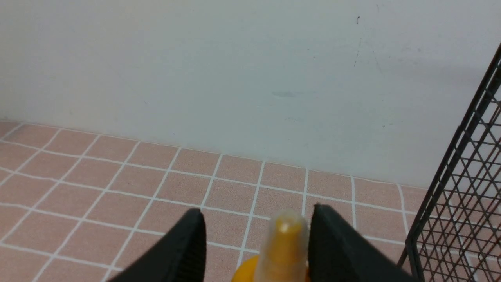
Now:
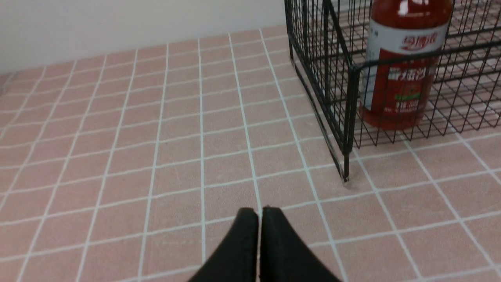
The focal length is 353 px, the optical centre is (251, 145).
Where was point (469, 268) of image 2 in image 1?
out of view
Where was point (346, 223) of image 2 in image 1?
out of view
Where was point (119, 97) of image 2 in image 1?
[118, 234]
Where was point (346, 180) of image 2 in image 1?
out of view
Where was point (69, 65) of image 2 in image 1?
[88, 142]
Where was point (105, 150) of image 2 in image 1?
out of view
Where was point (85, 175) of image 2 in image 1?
out of view
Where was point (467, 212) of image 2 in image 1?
out of view
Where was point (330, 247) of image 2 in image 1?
out of view
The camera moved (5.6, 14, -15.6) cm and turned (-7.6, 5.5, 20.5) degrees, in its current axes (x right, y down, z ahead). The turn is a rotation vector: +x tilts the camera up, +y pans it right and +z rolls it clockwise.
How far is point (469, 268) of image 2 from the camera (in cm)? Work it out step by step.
Same point in image 1: out of view, so can't triangulate
Estimated depth ≈ 24.1 cm
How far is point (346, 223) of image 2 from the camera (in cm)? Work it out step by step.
Same point in image 1: out of view, so can't triangulate
Estimated depth ≈ 27.9 cm
